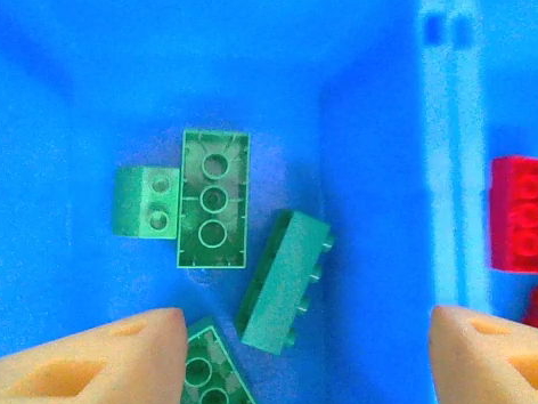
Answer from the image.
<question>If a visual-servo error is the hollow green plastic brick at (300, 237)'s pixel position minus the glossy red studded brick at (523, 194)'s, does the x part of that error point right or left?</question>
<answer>Left.</answer>
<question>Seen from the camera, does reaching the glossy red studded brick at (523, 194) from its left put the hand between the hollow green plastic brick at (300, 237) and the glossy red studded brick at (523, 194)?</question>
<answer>Yes.</answer>
